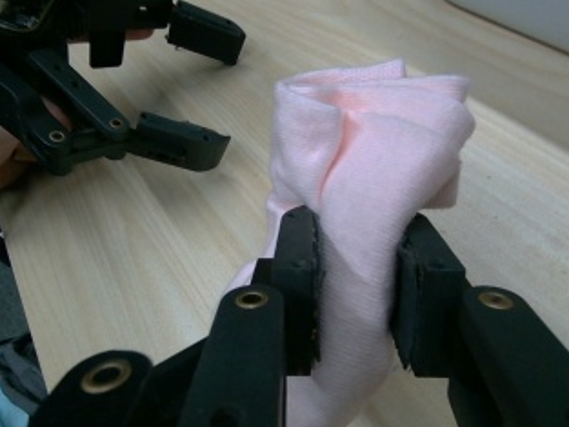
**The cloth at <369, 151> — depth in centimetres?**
It's about 8.4 centimeters away.

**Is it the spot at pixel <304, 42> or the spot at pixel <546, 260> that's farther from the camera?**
The spot at pixel <304, 42> is more distant.

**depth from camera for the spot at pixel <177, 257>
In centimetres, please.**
Close to 19.2 centimeters.

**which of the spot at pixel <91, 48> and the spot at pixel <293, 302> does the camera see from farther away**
Probably the spot at pixel <91, 48>.

